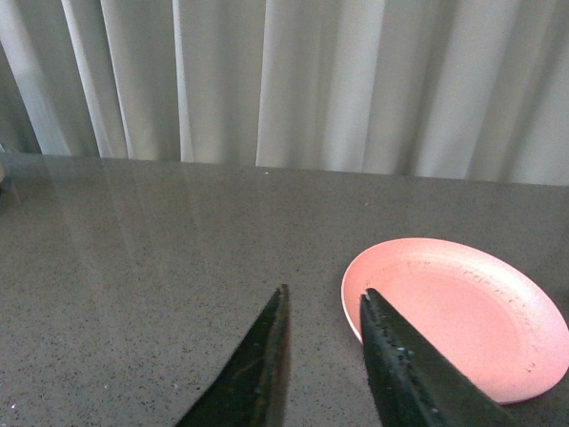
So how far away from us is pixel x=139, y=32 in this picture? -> 63.8 centimetres
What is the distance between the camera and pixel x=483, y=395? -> 6.3 centimetres
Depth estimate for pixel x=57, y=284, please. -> 45.3 centimetres
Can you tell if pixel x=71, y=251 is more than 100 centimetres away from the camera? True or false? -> False
